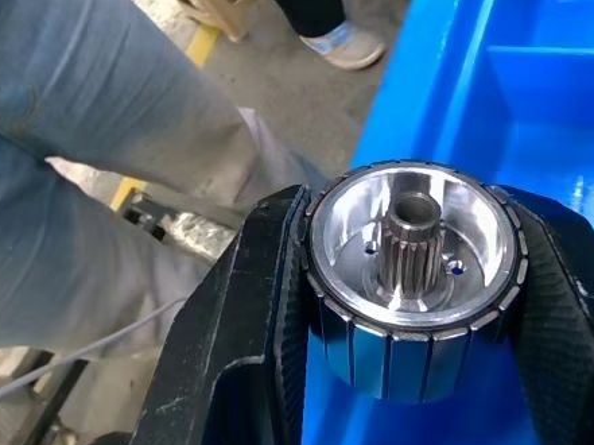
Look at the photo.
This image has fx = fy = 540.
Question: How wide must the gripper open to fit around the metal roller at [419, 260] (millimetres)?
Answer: The metal roller at [419, 260]: about 31 millimetres.

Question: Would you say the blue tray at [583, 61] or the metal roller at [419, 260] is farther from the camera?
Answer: Probably the blue tray.

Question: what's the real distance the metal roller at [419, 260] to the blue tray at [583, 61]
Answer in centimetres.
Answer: Around 8.3 centimetres, point to point.

